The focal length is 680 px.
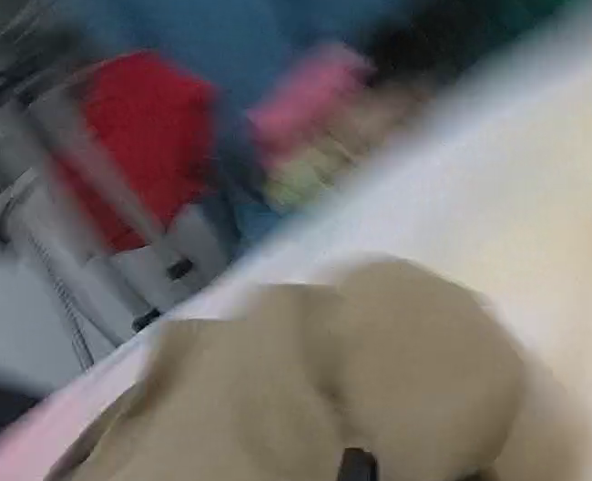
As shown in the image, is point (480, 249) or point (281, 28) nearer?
point (480, 249)

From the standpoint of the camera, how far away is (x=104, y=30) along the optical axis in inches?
52.62

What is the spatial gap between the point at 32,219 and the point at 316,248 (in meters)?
0.835

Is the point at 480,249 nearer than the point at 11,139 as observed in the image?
Yes

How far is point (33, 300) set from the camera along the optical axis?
1.679 metres

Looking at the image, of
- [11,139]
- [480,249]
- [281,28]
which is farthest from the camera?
[281,28]

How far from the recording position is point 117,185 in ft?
3.687

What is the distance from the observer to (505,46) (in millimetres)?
1016

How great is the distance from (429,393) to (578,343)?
0.282 feet

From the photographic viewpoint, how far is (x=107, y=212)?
1.135 metres

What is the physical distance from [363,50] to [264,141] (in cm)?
25.3

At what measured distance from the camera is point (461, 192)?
31.0cm

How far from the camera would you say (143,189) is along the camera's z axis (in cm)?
113.9

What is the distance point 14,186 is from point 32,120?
108 millimetres

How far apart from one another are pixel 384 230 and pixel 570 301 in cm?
13.4

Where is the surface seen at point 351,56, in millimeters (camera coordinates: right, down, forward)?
(100, -358, 1287)

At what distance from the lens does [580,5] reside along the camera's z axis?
36.33 inches

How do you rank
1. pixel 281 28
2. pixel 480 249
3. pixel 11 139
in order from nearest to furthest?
pixel 480 249
pixel 11 139
pixel 281 28

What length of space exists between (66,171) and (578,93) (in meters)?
0.889

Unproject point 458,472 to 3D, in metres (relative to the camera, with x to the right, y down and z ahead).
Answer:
(0.028, 0.041, 0.113)

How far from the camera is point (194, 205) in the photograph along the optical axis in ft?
4.281

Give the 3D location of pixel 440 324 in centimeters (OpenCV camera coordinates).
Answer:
(3.2, 1.8, 14.6)

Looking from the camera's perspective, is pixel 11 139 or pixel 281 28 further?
pixel 281 28
